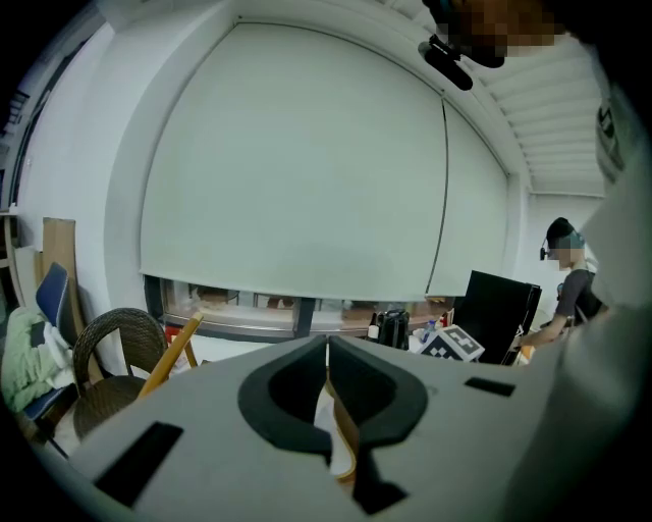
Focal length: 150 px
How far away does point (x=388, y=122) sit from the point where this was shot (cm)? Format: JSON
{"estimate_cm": 70.4}
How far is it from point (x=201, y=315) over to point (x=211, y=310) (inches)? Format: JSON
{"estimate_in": 32.8}
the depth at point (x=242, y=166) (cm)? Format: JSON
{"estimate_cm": 56.6}
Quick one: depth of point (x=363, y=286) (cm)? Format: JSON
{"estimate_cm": 82.5}
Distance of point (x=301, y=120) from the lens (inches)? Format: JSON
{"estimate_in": 23.2}
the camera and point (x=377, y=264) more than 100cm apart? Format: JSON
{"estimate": false}
